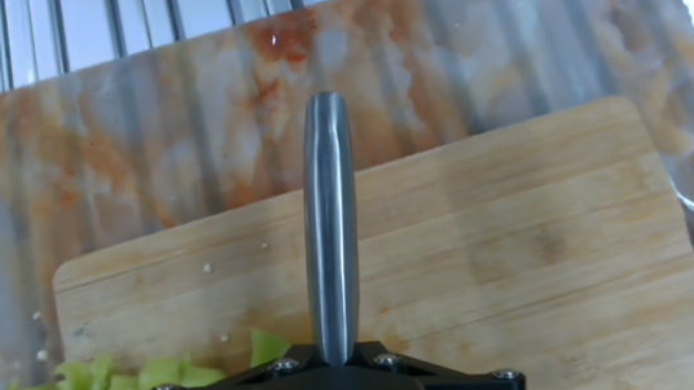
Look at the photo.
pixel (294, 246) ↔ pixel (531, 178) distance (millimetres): 134
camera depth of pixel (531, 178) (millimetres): 318
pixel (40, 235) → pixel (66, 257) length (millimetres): 23
